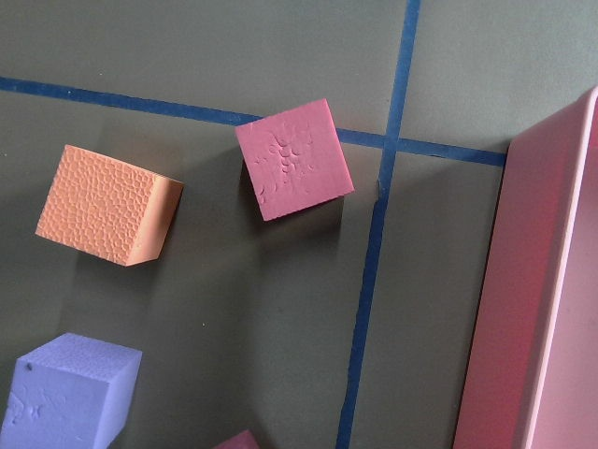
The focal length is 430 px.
Quick one: depth of the surface at <7, 242>?
(a) 35 mm (b) 328 mm (c) 156 mm (d) 74 mm
=> (b) 328 mm
At what distance from the camera does the surface at <361, 170> appear?
(a) 326 mm (b) 519 mm (c) 824 mm
=> (a) 326 mm
Looking at this photo, what's the depth of the surface at <107, 420>?
(a) 163 mm (b) 285 mm
=> (b) 285 mm
How far is the surface at <526, 328> from where the picture was taken?
(a) 152 mm (b) 668 mm (c) 249 mm (d) 408 mm
=> (c) 249 mm
From this vantage point, how far off is the surface at <364, 88>?
(a) 608 mm (b) 325 mm (c) 1138 mm
=> (b) 325 mm
